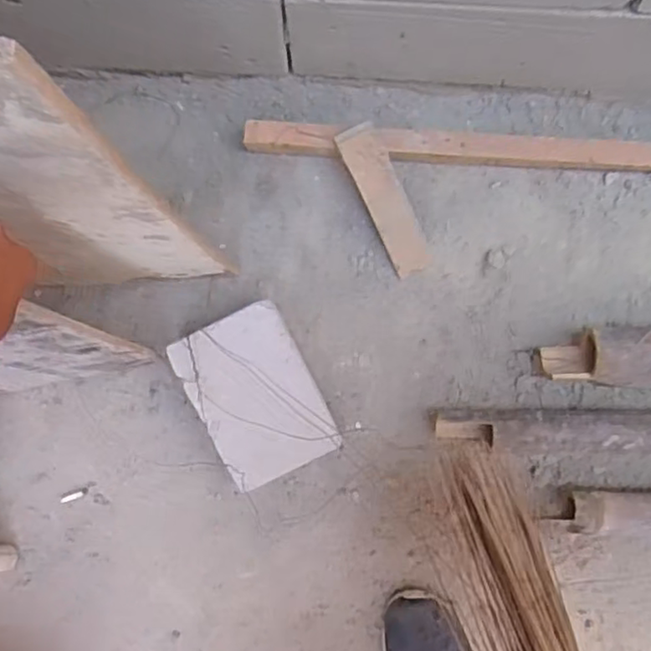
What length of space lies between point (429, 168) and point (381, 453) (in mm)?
372

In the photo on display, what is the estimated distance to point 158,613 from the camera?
32.91 inches

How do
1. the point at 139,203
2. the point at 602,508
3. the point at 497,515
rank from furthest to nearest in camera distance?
the point at 602,508 → the point at 497,515 → the point at 139,203

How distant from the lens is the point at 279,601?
834 millimetres

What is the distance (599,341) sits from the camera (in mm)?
752

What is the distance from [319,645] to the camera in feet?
2.739

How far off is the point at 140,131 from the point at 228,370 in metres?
0.336

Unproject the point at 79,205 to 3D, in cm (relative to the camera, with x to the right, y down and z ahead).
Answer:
(-18.5, -9.1, 49.6)

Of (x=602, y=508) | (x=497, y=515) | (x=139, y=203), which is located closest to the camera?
(x=139, y=203)

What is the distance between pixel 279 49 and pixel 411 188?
9.30 inches

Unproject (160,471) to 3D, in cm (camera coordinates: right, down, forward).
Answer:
(-21.2, 18.7, 84.1)

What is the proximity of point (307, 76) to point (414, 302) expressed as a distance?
1.021 ft

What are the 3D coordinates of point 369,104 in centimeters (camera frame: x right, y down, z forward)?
(5.6, -28.3, 84.0)

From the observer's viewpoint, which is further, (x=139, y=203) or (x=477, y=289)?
(x=477, y=289)

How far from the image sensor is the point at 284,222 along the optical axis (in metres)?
0.849

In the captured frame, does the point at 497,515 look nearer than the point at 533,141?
Yes

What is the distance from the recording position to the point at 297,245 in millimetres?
846

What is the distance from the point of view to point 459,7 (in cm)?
64.0

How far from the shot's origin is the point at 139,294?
839mm

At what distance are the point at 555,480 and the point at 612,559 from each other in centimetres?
12.4

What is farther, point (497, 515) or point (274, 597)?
point (274, 597)

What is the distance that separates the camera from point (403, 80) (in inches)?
31.62

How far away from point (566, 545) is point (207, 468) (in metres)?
0.475
